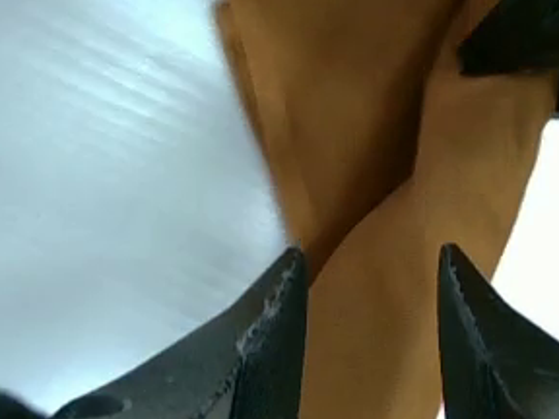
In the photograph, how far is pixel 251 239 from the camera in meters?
0.208

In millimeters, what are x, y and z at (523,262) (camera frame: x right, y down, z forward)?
(82, 18, 250)

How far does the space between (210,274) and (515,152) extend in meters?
0.088

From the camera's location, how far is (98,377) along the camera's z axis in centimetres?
19.3

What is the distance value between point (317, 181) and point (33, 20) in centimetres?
8.3

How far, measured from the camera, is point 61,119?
185 millimetres

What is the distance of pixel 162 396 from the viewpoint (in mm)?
82

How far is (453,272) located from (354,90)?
10.1 cm

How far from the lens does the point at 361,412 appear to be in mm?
185

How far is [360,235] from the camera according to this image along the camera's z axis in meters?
0.202

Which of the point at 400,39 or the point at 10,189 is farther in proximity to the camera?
the point at 400,39

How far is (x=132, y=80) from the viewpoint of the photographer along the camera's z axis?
0.192 m

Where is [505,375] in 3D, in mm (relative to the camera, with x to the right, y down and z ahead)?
(26, 19, 84)

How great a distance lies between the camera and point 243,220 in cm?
20.6

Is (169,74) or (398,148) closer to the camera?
(169,74)

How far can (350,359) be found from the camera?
189mm

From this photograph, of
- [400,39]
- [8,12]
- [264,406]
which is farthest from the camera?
[400,39]

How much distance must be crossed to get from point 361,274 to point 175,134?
0.059 meters

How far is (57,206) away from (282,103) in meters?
0.063

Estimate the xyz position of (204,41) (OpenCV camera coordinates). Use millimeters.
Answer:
(-19, -44, 198)

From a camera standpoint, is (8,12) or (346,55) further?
(346,55)

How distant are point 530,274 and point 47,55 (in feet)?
0.542

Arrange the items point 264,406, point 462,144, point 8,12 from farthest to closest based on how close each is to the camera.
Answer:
point 462,144 > point 8,12 > point 264,406
